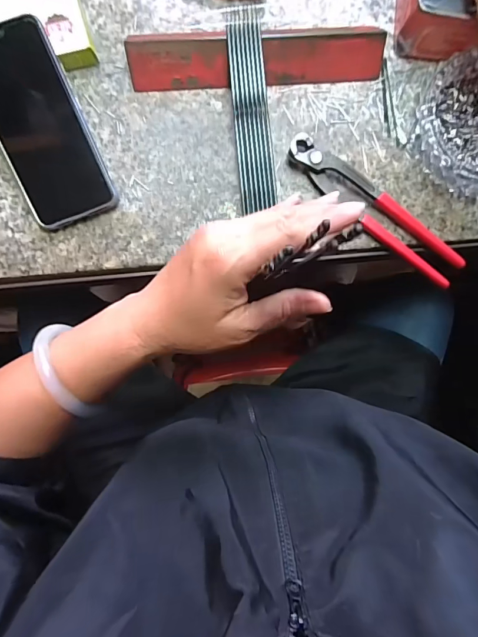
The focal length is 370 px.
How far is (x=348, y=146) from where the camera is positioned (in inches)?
14.47

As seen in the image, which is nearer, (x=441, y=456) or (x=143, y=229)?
(x=441, y=456)

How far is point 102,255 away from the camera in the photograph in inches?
14.02

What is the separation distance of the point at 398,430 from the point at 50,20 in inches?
18.06

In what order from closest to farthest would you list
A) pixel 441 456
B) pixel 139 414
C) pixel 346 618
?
pixel 346 618, pixel 441 456, pixel 139 414

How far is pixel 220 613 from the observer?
174 millimetres

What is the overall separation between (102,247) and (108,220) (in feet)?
0.08

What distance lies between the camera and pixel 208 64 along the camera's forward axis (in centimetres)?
35.4

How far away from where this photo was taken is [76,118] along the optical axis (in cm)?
34.1

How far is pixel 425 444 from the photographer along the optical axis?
0.918 feet

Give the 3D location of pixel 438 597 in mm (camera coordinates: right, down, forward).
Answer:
(99, 139, 166)

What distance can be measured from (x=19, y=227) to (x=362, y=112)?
34.2cm

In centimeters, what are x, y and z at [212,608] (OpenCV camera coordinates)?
(-1.4, 15.0, 17.7)

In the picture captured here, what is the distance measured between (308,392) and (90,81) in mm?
378

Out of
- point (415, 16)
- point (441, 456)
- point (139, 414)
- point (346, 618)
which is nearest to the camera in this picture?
point (346, 618)

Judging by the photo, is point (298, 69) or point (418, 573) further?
point (298, 69)

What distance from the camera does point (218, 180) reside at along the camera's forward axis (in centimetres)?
36.4

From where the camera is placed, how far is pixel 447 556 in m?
0.18

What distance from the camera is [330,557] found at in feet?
0.67

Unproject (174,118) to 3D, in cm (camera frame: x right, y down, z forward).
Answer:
(-5.9, -18.4, 36.6)

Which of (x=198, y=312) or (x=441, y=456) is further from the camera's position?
(x=441, y=456)

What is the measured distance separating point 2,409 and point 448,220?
40.9 cm

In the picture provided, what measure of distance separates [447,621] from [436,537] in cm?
3.9
